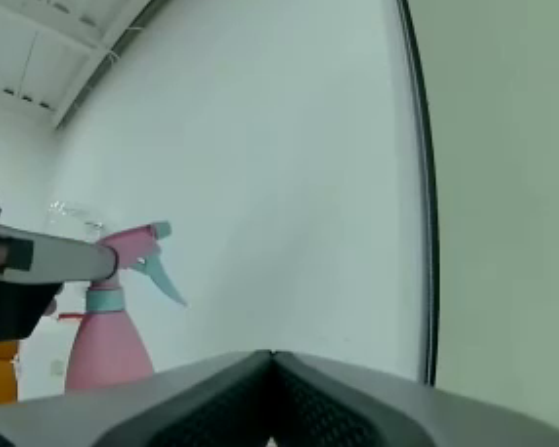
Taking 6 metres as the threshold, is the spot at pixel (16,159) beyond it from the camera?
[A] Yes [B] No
B
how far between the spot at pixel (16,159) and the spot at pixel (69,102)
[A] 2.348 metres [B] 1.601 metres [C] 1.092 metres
C
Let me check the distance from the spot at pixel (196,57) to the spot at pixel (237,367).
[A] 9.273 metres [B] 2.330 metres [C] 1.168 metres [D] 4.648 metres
C
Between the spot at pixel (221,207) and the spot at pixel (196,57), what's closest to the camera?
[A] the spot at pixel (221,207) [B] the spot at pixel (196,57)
A
